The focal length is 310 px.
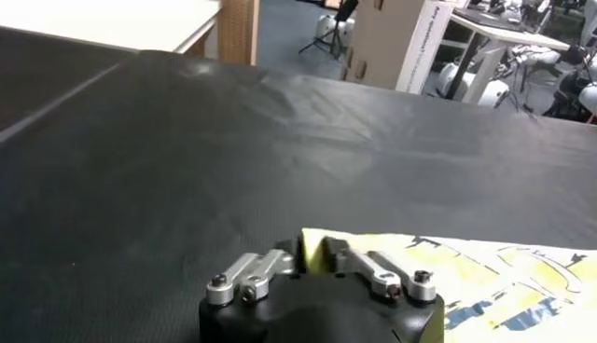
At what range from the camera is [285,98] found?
1.423ft

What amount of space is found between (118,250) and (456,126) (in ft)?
1.495

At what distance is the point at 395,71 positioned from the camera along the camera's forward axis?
1.169 metres

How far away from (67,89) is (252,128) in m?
0.226

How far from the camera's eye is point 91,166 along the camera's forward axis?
26.9 centimetres

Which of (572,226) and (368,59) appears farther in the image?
(368,59)

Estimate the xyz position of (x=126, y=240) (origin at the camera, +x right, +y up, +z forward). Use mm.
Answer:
(-123, -49, 217)

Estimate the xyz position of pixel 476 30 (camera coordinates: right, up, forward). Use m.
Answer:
(0.725, 0.583, 1.246)

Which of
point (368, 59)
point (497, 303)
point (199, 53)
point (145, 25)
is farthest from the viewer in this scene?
point (368, 59)

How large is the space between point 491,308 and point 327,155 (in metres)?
0.203

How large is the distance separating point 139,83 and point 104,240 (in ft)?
0.848

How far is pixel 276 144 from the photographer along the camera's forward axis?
34.3 cm

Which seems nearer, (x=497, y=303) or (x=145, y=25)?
(x=497, y=303)

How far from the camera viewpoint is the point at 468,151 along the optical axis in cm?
40.4

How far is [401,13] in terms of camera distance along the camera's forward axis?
3.713 feet

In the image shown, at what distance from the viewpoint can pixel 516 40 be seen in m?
1.188

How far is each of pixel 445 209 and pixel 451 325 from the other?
0.134 metres

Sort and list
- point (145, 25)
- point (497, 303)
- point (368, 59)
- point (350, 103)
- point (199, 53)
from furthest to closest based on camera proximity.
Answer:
point (368, 59) → point (199, 53) → point (145, 25) → point (350, 103) → point (497, 303)

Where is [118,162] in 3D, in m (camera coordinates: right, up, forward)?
(-0.165, 0.009, 0.278)

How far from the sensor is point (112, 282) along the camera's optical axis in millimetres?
193

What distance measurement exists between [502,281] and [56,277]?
0.308 meters

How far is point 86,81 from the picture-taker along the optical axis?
1.256 feet
